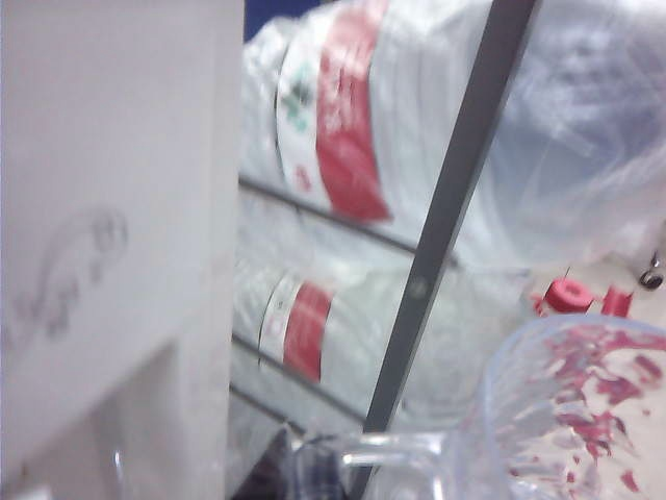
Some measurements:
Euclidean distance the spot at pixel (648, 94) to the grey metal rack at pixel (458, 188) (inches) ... 4.6
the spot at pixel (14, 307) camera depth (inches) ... 4.2
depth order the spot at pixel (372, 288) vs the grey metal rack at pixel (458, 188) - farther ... spot at pixel (372, 288)
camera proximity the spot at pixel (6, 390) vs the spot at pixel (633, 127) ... spot at pixel (6, 390)
